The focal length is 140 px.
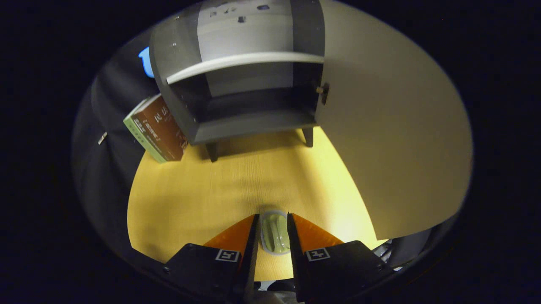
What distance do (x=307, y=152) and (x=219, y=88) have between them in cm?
46.8

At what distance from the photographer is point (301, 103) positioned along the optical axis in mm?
418

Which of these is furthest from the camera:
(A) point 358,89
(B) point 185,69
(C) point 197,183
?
(C) point 197,183

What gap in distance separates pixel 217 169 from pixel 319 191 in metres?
0.290

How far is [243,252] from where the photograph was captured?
0.237ft

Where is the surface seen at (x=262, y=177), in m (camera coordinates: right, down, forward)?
(-0.028, 0.061, 0.355)

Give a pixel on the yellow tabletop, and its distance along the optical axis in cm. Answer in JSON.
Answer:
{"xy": [203, 190], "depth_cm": 33.8}

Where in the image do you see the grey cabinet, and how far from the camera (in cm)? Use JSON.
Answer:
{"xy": [236, 84], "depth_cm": 49.5}

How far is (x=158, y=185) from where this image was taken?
34.1cm

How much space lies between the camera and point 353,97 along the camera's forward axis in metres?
0.173

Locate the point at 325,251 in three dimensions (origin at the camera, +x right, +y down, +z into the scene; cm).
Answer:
(3.3, 6.9, 6.4)

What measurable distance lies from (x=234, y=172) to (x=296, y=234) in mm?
304

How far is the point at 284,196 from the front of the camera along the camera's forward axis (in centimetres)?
31.7

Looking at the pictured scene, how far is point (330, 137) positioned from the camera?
281 millimetres

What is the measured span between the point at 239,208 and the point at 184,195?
0.176 metres

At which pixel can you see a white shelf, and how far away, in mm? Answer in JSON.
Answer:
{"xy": [241, 58], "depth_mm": 207}

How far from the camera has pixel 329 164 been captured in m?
0.371

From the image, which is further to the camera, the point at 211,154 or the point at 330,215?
the point at 211,154

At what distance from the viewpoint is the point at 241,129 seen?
0.354m

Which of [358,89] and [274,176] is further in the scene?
[274,176]
